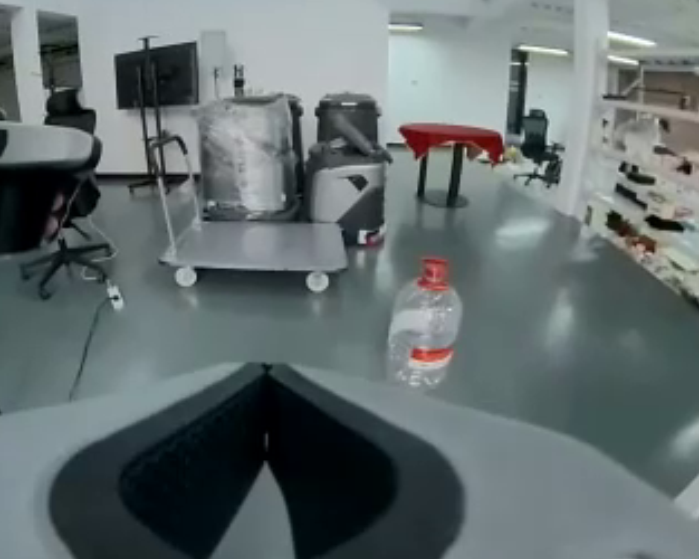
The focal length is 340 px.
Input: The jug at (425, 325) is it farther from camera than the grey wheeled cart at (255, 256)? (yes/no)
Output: no
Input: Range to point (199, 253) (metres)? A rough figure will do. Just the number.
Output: 1.9
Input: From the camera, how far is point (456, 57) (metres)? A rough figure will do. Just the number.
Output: 5.5
